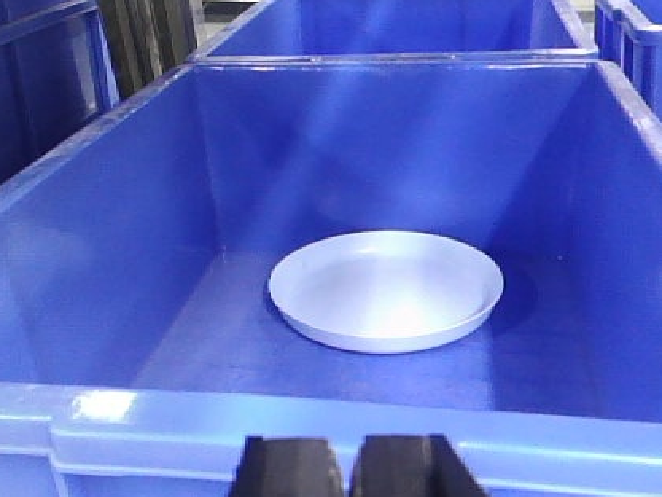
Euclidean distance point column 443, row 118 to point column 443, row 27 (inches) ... 18.4
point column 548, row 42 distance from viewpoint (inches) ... 33.8
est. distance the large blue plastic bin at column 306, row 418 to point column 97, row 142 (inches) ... 12.2
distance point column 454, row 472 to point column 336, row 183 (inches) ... 23.0
